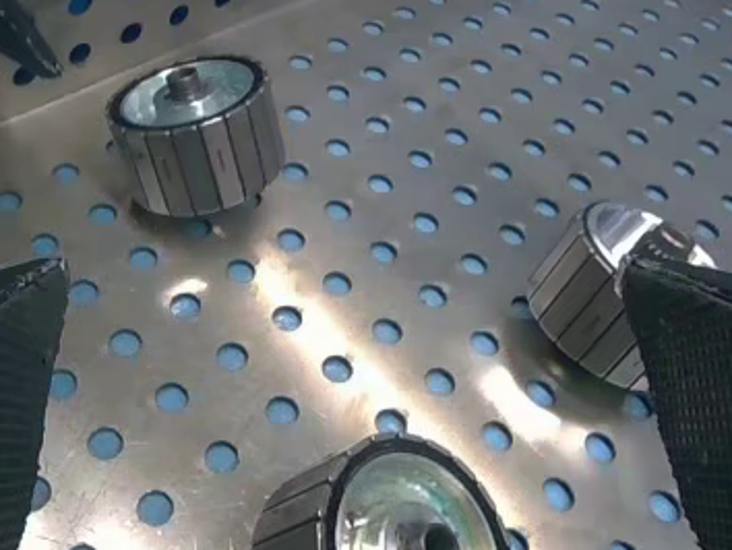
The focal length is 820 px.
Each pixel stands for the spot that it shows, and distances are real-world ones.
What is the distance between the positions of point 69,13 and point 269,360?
0.309ft

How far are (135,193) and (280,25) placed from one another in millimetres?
86

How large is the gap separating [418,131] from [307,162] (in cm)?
3.6

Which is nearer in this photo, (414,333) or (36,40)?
(36,40)

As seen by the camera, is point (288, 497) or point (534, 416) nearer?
point (288, 497)

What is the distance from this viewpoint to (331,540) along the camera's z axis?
0.122 m

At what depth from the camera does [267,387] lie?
171 mm

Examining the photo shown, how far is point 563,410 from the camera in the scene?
0.617 ft

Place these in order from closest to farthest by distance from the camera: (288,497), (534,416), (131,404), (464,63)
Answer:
(288,497) → (131,404) → (534,416) → (464,63)

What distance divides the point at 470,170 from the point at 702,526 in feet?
0.469

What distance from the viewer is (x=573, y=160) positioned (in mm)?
240

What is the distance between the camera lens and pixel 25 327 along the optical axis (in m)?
0.085

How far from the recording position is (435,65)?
250 mm

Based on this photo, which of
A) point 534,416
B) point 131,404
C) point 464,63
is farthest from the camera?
point 464,63

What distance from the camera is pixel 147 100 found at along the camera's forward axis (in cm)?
17.8

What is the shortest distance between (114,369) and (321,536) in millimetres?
63

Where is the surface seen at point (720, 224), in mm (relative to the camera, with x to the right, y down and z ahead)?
(96, -14, 240)

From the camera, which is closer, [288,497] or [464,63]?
[288,497]

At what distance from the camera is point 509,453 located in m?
0.178

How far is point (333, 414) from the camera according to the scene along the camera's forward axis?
172 mm

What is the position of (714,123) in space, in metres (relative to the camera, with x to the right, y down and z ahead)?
(0.107, -0.048, 0.268)

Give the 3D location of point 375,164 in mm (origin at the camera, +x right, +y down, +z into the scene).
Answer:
(2, -29, 217)

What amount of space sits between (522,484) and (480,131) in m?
0.104
